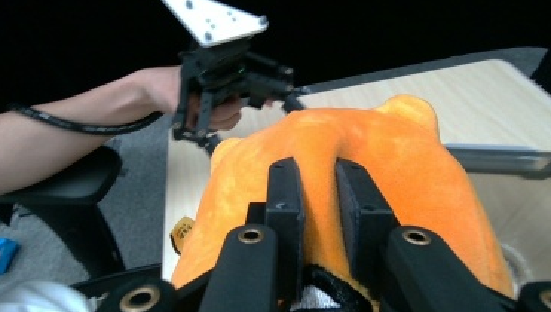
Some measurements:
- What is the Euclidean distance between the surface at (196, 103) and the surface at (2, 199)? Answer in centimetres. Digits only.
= 30.7
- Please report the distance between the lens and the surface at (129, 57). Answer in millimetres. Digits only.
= 1140
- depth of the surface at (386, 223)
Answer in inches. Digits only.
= 2.7
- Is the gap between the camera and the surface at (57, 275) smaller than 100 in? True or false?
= True
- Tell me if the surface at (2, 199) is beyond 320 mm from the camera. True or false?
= True
